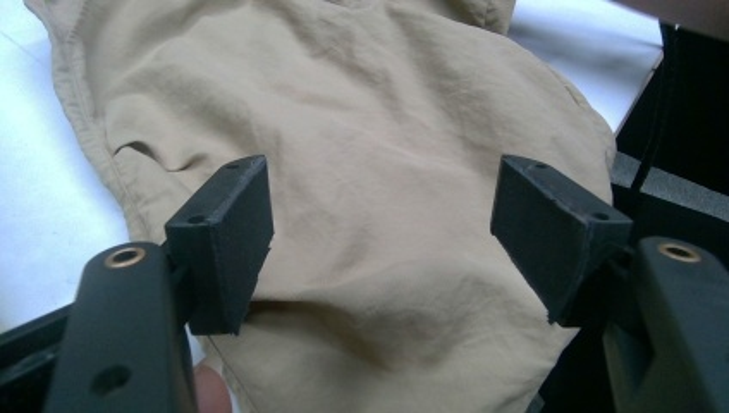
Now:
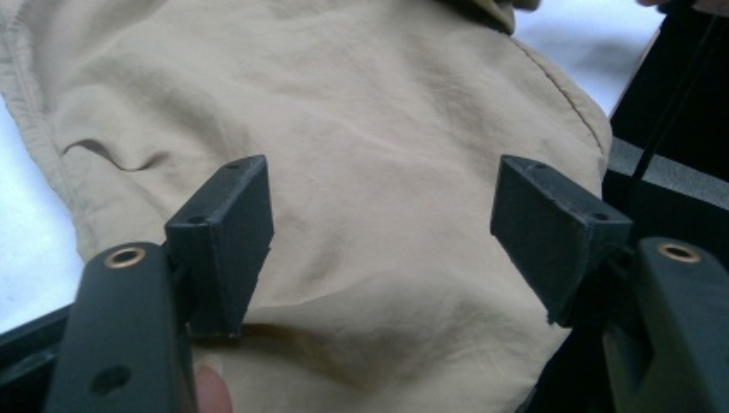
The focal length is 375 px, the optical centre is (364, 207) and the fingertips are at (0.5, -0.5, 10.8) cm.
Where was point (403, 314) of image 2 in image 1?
[426, 297]
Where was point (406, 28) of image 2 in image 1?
[414, 34]
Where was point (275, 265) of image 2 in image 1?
[308, 255]
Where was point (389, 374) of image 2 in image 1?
[413, 355]
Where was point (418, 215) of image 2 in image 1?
[436, 214]
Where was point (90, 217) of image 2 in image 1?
[142, 209]
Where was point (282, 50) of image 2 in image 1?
[306, 65]
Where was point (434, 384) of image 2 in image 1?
[454, 366]
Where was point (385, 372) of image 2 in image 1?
[410, 353]
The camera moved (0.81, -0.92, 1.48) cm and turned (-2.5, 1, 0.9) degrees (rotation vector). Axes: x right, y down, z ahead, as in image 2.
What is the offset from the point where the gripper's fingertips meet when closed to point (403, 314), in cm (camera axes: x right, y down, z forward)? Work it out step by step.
Same point in image 1: (426, 297)
Lens distortion: small
Without the rotation = (426, 297) rotated by (2.5, -1, -0.9) degrees = (420, 279)
Parallax in y = 279 − 314 = -35 px
Pixels from centre = 279 − 207 = 72 px
Depth = (focal length × move down − pixels from centre × move ahead) ÷ parallax = (375 × (-0.92) − 72 × 1.48) ÷ (-35) = (-345 − 106.56) ÷ (-35) = -451.56 ÷ (-35) = 12.9 cm
Right of the camera = (x − centre x) × depth ÷ focal length = (403 − 364) × 12.9 ÷ 375 = 1.3 cm
Down from the camera = (y − centre y) × depth ÷ focal length = (314 − 207) × 12.9 ÷ 375 = 3.7 cm
From the fingertips = (right, down, depth) − fingertips = (1.3, 3.7, 12.9) − (0.5, -0.5, 10.8) = (0.8, 4.2, 2.1) cm
If I closed now, would that point be between the fingertips? no
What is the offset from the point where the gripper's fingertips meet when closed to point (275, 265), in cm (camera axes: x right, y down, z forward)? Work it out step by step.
Same point in image 1: (308, 255)
Lens distortion: small
Without the rotation = (308, 255) rotated by (2.5, -1, -0.9) degrees = (302, 239)
Parallax in x = 302 − 275 = 27 px
Pixels from centre = 302 − 364 = -62 px
Depth = (focal length × move right − pixels from centre × move ahead) ÷ parallax = (375 × 0.81 − (-62) × 1.48) ÷ 27 = (303.75 − (-91.76)) ÷ 27 = 395.51 ÷ 27 = 14.6 cm
Right of the camera = (x − centre x) × depth ÷ focal length = (275 − 364) × 14.6 ÷ 375 = -3.5 cm
Down from the camera = (y − centre y) × depth ÷ focal length = (265 − 207) × 14.6 ÷ 375 = 2.3 cm
From the fingertips = (right, down, depth) − fingertips = (-3.5, 2.3, 14.6) − (0.5, -0.5, 10.8) = (-4.0, 2.8, 3.8) cm
If I closed now, would that point be between the fingertips? no
